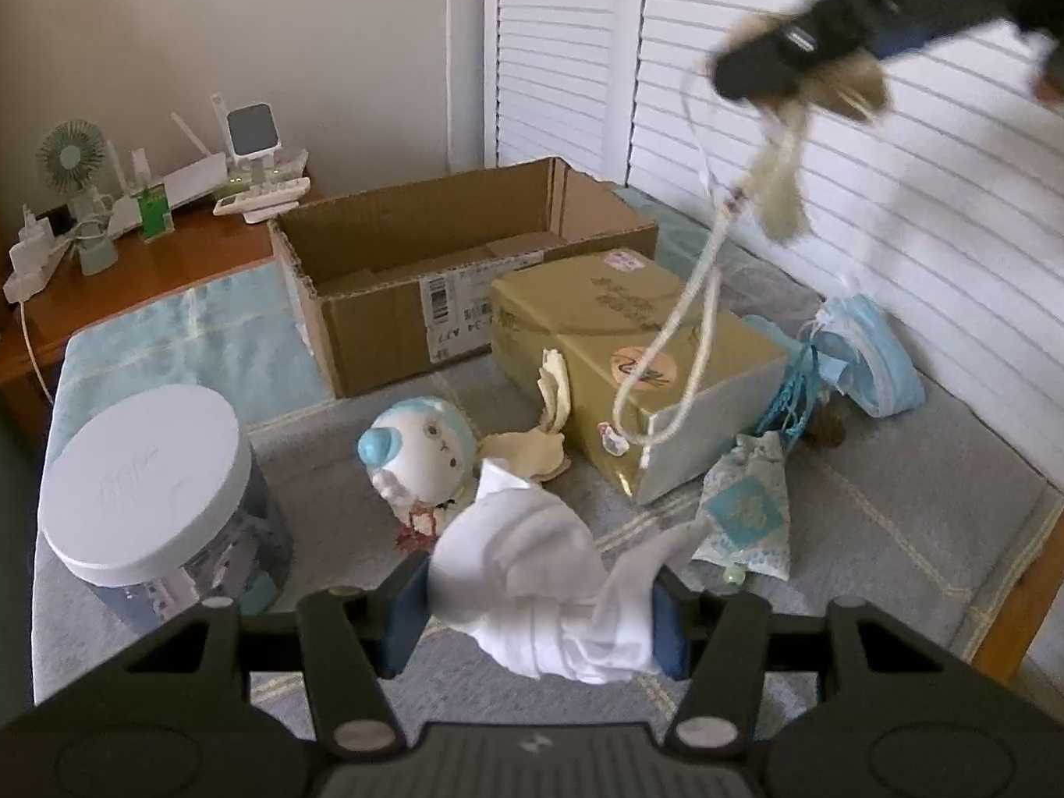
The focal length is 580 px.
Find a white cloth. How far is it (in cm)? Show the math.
Position in the image: (518, 576)
Opposite edges: (530, 676), (577, 516)
Apparent size = sqrt((577 - 530)^2 + (676 - 516)^2) = 167 px
Real size: about 4.0 cm
Distance from the camera = focal length * real size / apparent size = 580 * 4.0 / 167 = 13.9 cm
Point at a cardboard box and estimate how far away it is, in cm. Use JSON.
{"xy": [414, 319], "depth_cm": 30.6}
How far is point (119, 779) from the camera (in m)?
0.04
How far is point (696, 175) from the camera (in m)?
0.52
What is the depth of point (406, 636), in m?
0.11
